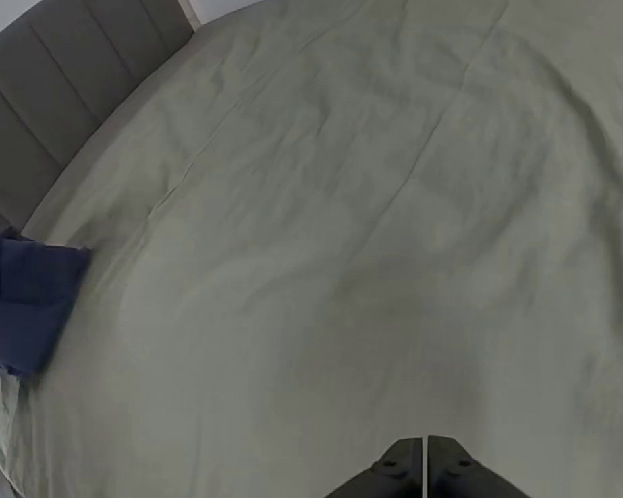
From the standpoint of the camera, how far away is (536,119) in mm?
257

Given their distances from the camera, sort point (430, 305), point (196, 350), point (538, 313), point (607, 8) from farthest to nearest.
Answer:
1. point (607, 8)
2. point (196, 350)
3. point (430, 305)
4. point (538, 313)

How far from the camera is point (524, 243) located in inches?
7.82

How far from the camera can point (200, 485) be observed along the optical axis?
196 millimetres

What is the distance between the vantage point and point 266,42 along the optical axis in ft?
2.062

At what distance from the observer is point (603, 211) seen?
0.186 metres

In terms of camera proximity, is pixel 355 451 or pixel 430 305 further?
pixel 430 305

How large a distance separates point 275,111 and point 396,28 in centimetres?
21.0

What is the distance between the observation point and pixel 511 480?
0.131 m

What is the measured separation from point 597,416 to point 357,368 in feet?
0.413

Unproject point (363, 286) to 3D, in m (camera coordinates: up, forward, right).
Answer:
(-0.023, 0.230, 0.031)

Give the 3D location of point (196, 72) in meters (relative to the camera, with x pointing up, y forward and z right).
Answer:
(0.333, 0.686, -0.235)

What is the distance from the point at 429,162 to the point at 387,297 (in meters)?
0.115

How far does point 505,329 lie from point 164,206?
35.3 centimetres

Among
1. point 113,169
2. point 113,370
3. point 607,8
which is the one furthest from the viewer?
point 113,169

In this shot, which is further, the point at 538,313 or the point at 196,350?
the point at 196,350

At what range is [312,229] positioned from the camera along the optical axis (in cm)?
27.9

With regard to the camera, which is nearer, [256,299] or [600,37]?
[256,299]

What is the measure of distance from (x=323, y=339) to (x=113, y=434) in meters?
0.185

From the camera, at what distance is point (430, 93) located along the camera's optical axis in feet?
1.083

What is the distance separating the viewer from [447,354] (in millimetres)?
181

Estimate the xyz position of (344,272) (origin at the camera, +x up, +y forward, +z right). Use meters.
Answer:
(-0.015, 0.242, 0.021)

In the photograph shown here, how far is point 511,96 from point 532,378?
0.248m
